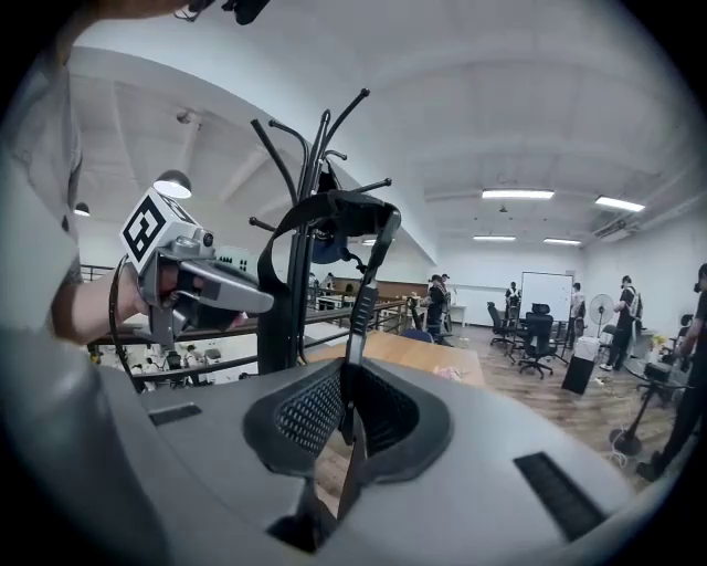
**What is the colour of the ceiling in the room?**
White

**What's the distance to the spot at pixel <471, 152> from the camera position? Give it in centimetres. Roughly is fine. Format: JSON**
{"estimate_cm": 197}

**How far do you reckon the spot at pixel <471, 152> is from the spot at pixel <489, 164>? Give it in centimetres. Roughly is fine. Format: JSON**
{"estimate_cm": 46}

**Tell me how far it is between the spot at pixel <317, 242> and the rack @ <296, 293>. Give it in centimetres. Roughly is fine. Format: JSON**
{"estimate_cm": 17}

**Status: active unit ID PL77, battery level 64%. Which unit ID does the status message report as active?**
PL77

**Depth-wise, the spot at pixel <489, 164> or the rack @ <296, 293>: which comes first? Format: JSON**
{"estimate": "rack @ <296, 293>"}

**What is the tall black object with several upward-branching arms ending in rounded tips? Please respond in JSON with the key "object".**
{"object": "coat rack"}

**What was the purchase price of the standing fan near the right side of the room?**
The photo does not show what the fan cost, so its price cannot be determined.

